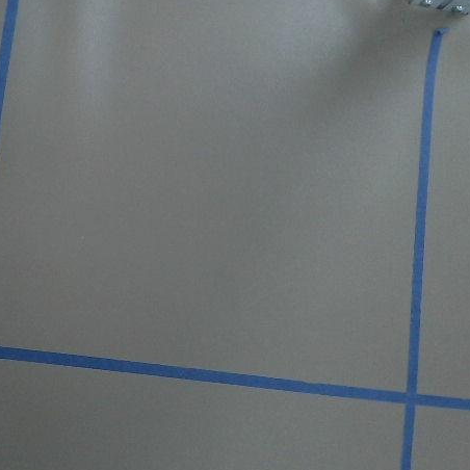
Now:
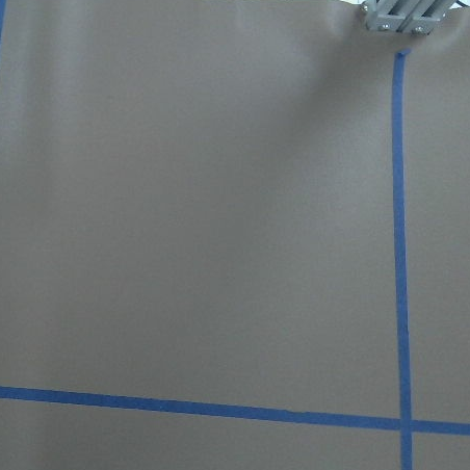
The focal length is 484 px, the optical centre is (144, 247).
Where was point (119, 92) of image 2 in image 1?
[151, 42]
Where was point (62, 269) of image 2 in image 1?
[84, 230]
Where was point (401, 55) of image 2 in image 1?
[439, 33]
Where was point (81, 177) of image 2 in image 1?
[107, 132]
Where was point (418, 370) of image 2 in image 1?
[426, 348]
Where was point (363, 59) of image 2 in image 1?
[401, 33]
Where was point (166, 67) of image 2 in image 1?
[203, 20]
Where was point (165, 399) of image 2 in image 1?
[185, 367]
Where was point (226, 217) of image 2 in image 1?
[255, 187]
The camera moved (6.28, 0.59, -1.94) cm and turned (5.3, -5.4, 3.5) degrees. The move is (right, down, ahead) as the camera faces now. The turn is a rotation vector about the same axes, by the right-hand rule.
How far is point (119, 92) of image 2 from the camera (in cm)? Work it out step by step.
Same point in image 1: (151, 42)
Lens distortion: small
Without the rotation = (151, 42) rotated by (-5.3, 5.4, -3.5) degrees = (185, 91)
Disparity in x = 185 - 119 = 66 px
Pixels from centre = 185 - 144 = 41 px
Depth = (focal length × move right - pixels from centre × move ahead) / disparity = (484 × 6.28 - 41 × (-1.94)) / 66 = (3039.52 - (-79.54)) / 66 = 3119.06 / 66 = 47.3 cm
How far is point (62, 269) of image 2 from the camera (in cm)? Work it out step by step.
Same point in image 1: (84, 230)
Lens distortion: small
Without the rotation = (84, 230) rotated by (-5.3, 5.4, -3.5) degrees = (130, 277)
Disparity in x = 130 - 62 = 68 px
Pixels from centre = 130 - 144 = -14 px
Depth = (focal length × move right - pixels from centre × move ahead) / disparity = (484 × 6.28 - (-14) × (-1.94)) / 68 = (3039.52 - 27.16) / 68 = 3012.36 / 68 = 44.3 cm
